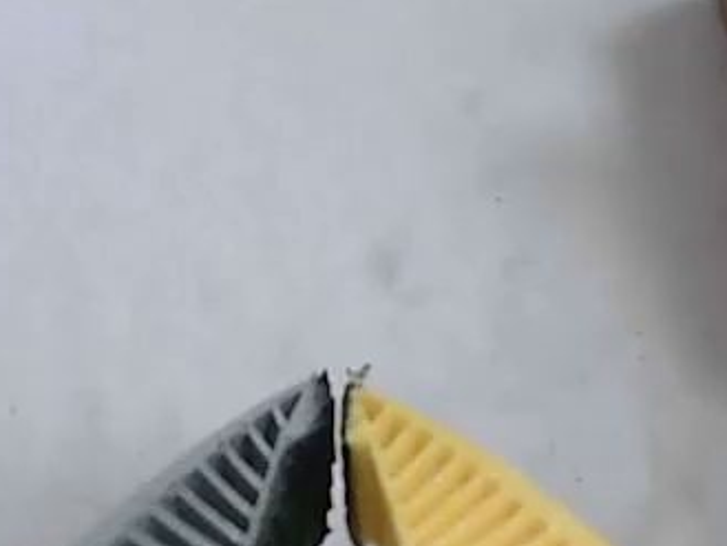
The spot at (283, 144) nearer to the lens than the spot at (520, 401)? no
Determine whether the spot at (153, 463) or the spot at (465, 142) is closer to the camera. the spot at (153, 463)
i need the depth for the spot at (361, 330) about 0.286 m
